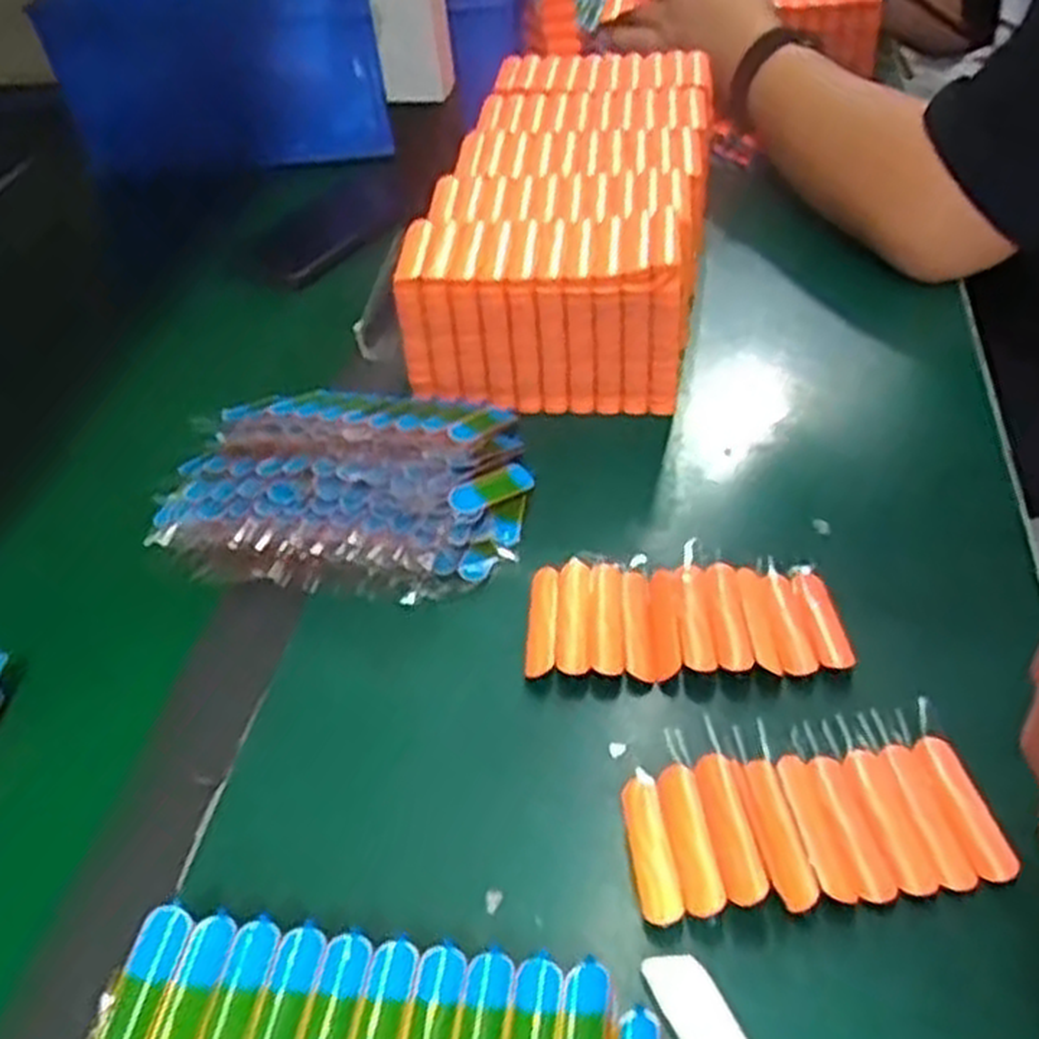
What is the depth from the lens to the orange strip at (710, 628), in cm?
47.1
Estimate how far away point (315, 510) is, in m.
0.512
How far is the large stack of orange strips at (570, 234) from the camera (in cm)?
67.4
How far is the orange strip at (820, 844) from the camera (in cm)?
39.0
